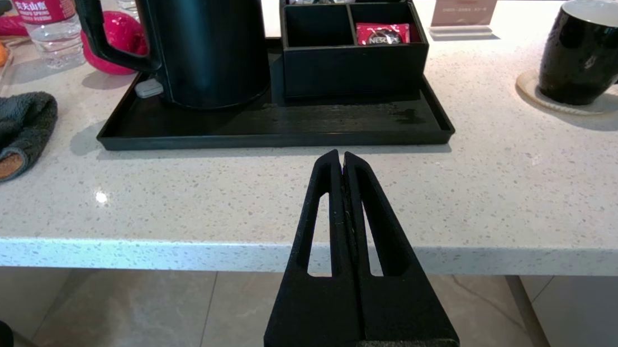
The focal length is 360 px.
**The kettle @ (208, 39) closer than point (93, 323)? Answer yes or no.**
Yes

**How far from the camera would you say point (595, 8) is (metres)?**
0.411 m

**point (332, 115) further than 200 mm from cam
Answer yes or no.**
Yes

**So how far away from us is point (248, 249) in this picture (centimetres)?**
28.8 cm

